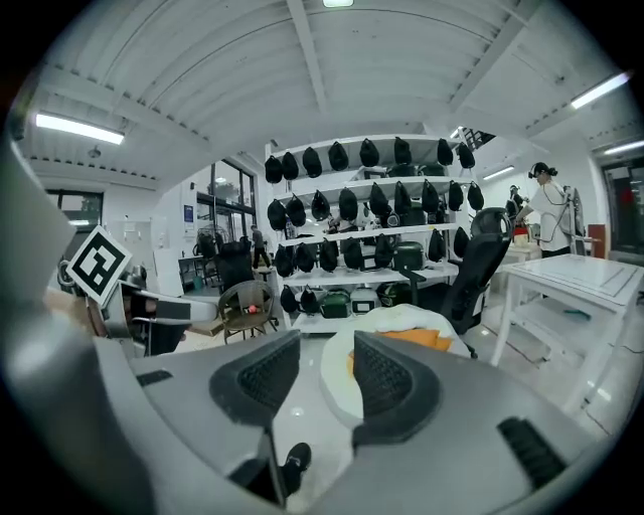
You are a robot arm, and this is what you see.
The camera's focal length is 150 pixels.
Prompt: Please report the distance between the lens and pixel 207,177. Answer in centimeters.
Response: About 388.5 centimeters.

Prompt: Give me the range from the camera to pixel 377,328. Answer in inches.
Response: About 32.3 inches.

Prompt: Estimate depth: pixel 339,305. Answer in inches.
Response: About 58.6 inches.

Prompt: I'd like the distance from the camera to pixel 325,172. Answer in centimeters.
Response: About 177.9 centimeters.

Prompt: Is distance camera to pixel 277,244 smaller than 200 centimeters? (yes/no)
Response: Yes.

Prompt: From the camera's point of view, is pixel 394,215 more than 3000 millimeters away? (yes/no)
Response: No.

